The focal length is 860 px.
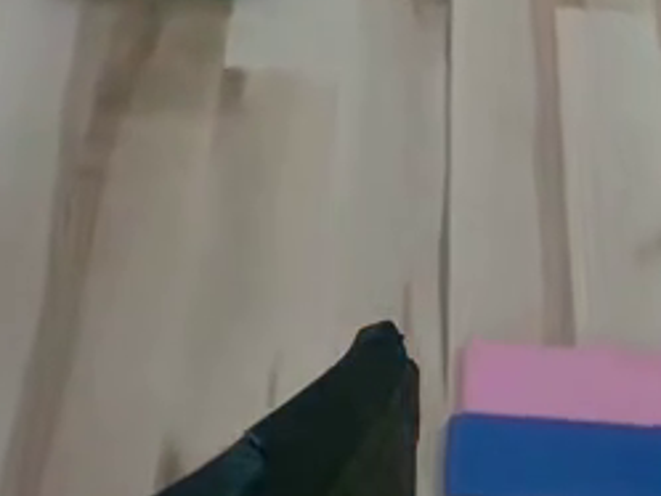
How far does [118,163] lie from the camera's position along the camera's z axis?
1.054 feet

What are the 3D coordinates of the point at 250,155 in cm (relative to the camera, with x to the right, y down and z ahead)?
(-2.7, -3.4, 32.2)

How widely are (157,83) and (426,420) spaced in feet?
0.53

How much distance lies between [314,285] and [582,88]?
13.3cm

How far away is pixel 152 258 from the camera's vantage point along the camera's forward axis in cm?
30.5

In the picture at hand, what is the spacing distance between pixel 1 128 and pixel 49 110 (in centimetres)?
1.7

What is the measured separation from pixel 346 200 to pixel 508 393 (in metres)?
0.09

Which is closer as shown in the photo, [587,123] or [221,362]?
[221,362]

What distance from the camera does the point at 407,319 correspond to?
292 mm

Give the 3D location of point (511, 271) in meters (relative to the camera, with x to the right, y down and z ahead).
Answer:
(0.064, 0.009, 0.297)

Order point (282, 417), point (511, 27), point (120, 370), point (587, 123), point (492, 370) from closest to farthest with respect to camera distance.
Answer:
point (282, 417) < point (492, 370) < point (120, 370) < point (587, 123) < point (511, 27)

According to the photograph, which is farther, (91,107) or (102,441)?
(91,107)

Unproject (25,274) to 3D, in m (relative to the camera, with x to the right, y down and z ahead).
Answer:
(-0.097, 0.008, 0.304)

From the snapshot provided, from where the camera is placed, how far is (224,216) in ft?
1.02

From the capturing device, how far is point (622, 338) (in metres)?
0.28

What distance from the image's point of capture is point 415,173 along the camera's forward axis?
31.6 cm

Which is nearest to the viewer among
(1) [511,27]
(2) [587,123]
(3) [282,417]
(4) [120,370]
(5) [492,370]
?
(3) [282,417]

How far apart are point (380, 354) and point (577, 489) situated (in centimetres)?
17.8

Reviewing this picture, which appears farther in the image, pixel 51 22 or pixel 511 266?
pixel 51 22

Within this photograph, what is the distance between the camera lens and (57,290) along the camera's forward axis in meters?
0.30

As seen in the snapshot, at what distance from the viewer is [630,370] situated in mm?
266

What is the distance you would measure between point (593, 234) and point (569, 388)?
6.6 centimetres

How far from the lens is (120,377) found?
0.29m
